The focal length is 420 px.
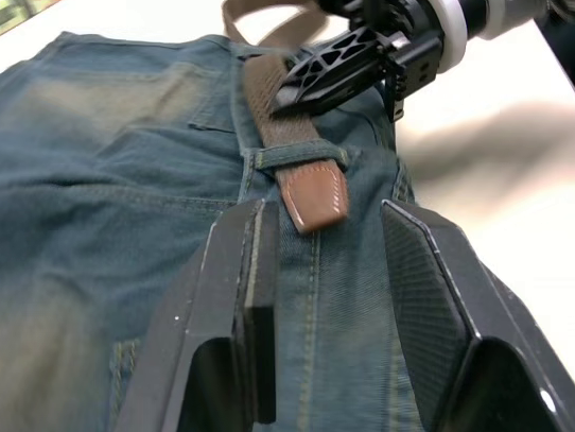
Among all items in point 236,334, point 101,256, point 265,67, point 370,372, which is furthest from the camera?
point 265,67

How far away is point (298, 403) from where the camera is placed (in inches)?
6.43

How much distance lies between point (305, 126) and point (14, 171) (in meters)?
0.202

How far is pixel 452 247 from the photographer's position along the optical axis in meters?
0.071

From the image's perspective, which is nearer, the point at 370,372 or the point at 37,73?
the point at 370,372

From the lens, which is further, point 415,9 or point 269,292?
point 415,9

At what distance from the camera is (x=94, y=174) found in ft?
0.914

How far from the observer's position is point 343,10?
0.282 m

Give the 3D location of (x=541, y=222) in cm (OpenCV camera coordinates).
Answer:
(15.0, 0.4, 24.1)

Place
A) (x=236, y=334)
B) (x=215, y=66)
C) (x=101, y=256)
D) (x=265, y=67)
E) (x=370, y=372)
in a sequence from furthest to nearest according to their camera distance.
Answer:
(x=215, y=66), (x=265, y=67), (x=101, y=256), (x=370, y=372), (x=236, y=334)

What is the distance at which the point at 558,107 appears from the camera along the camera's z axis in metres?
0.337

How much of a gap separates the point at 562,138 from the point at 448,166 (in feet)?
0.335

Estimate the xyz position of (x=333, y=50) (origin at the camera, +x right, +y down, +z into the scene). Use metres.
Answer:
(0.028, -0.102, 0.255)

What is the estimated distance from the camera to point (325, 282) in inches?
8.05

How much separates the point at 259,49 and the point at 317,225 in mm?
260

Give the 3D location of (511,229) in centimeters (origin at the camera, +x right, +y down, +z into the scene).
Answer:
(13.0, 0.8, 23.7)

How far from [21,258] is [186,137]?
0.138m

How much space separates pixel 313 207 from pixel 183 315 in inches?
6.50

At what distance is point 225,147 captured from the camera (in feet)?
0.978

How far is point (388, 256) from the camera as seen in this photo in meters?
0.096

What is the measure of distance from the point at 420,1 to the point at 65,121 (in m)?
0.283

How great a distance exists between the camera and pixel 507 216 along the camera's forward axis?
0.245 meters

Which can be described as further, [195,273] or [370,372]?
[370,372]
